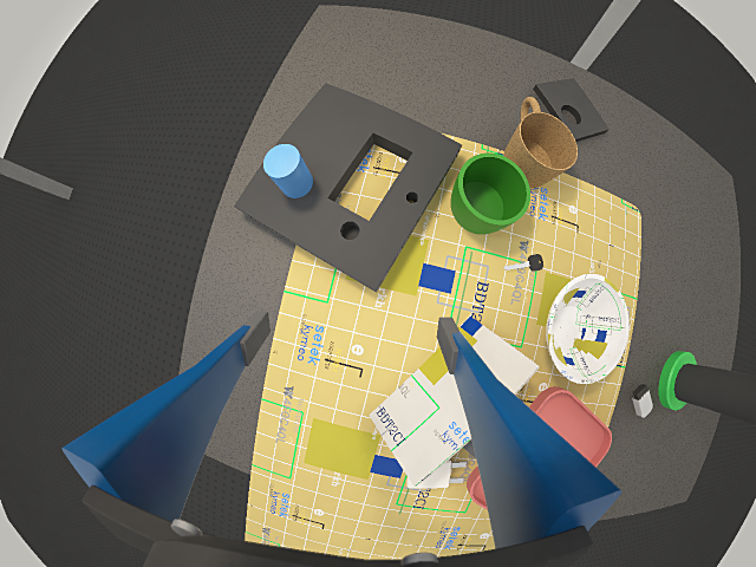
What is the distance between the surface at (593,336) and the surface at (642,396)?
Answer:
138 millimeters
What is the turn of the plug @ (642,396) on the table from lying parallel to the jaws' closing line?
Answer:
59°
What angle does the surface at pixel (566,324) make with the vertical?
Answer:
90°
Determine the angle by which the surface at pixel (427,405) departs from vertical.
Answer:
39°
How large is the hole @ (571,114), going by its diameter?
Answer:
34 millimeters
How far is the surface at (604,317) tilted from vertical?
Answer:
35°
